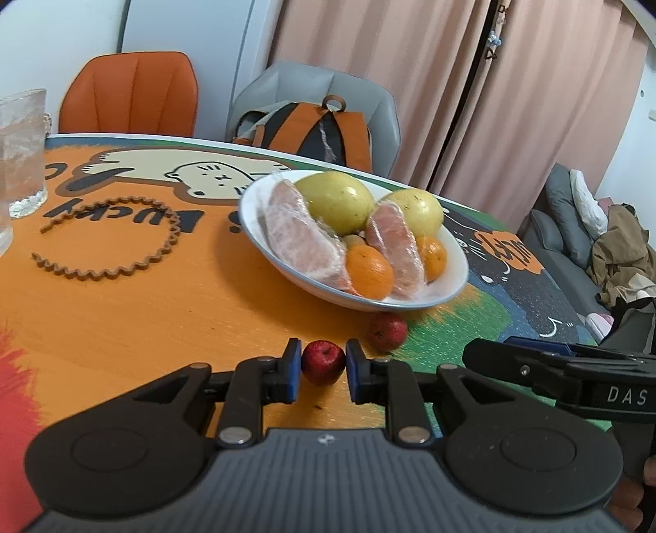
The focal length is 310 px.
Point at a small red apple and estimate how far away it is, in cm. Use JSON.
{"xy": [322, 359], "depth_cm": 12.9}
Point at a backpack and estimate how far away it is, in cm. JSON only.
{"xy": [324, 132], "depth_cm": 69.8}
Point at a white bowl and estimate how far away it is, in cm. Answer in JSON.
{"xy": [452, 282], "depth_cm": 23.6}
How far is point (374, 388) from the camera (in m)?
0.100
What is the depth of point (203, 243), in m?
0.244
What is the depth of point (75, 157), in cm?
31.9
